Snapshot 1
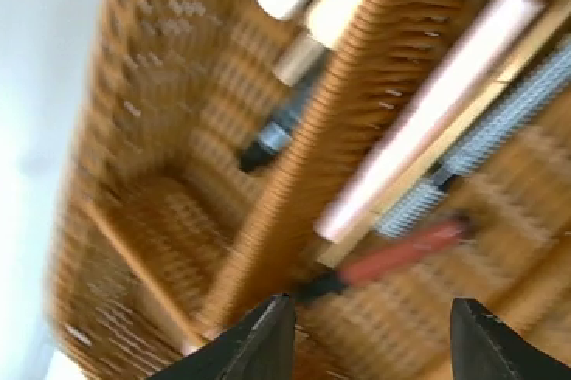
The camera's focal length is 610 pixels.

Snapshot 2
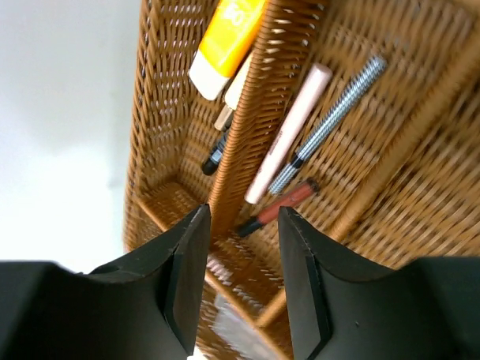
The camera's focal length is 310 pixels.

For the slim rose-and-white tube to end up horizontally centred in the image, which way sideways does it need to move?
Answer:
left
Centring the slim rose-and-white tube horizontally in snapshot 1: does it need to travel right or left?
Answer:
left
